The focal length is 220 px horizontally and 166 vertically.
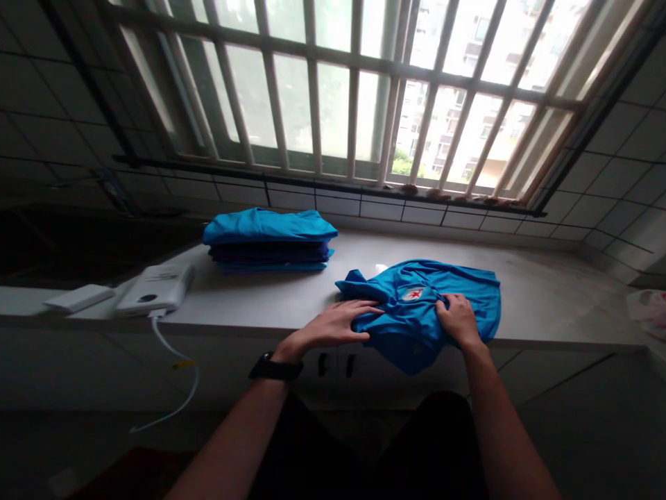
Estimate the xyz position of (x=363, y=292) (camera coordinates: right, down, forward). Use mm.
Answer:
(60, 112, 439)

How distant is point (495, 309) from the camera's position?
15.44 inches

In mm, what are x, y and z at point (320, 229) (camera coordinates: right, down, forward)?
(-24, -61, 536)

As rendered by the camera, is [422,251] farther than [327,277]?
Yes

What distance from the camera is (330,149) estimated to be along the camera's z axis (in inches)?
29.98

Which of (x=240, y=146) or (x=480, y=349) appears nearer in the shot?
(x=480, y=349)

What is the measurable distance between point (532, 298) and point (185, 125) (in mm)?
1108

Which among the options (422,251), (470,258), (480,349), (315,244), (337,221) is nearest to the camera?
(480,349)

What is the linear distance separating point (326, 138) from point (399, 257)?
0.55 meters

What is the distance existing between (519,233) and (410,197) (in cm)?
48.7

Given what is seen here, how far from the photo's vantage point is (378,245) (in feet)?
2.61

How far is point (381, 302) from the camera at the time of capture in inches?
17.02

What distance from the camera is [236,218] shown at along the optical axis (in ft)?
1.75

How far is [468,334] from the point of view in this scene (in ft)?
1.00

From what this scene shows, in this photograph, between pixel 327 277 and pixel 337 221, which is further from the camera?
pixel 337 221

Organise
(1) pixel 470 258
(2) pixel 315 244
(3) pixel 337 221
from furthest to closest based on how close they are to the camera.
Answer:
(3) pixel 337 221, (1) pixel 470 258, (2) pixel 315 244

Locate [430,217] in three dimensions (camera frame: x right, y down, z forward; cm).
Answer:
(34.2, -15.9, 73.1)

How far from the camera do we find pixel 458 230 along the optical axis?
0.74 m

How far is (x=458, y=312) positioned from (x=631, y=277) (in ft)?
2.35

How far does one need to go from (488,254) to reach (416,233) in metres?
0.29

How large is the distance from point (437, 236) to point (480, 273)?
320mm

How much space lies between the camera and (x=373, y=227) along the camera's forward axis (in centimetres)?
84.2

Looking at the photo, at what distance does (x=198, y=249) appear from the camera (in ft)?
2.02
